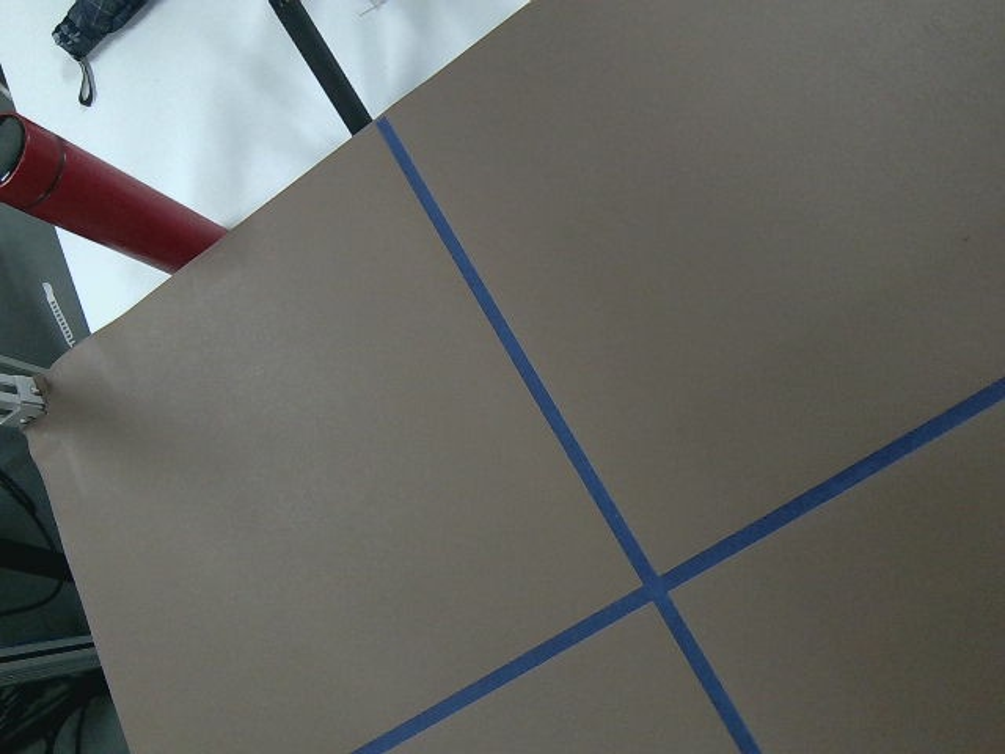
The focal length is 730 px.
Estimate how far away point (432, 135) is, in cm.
54.9
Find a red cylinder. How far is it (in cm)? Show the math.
Position in the image: (54, 181)
Edges: (79, 234), (115, 168)
Size in pixels = sqrt((115 - 79)^2 + (234 - 168)^2) = 75 px
True size ≈ 6.0 cm
Depth = focal length * true size / size in pixels = 730 * 6.0 / 75 = 58.4 cm
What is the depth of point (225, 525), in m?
0.55
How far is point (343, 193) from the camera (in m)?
0.57
